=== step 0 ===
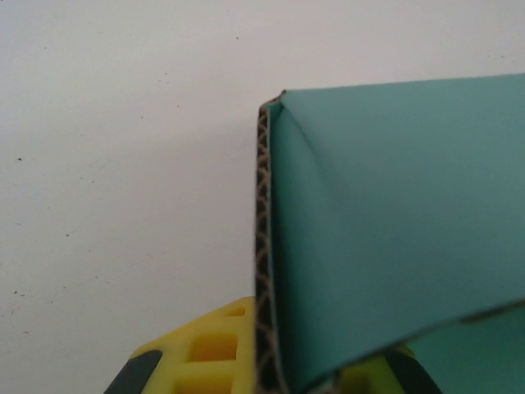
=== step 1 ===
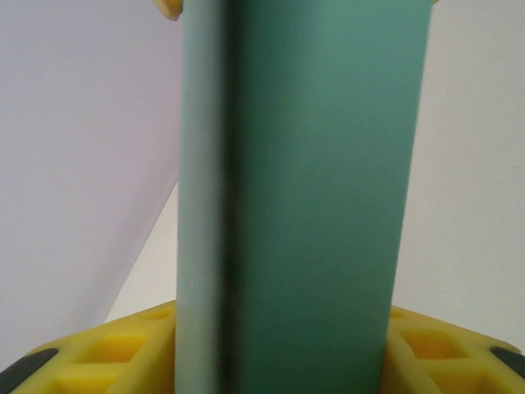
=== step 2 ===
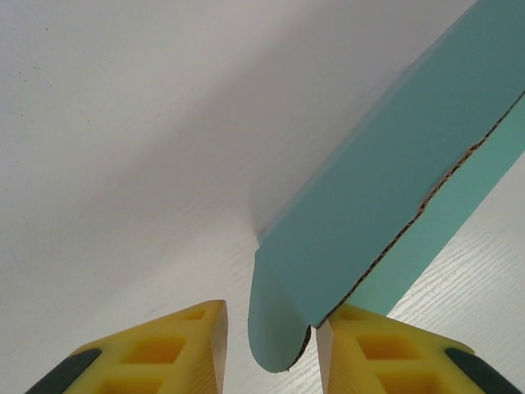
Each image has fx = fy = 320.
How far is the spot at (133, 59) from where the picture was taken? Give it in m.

approx. 0.211 m

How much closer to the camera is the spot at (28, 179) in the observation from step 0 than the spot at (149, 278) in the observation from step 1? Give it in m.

0.279 m

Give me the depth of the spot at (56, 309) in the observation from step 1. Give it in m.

approx. 0.448 m

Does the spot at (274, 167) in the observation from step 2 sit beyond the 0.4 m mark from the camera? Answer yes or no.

no

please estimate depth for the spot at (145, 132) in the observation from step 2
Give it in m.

approx. 0.209 m

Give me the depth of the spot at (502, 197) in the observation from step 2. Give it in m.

approx. 0.206 m

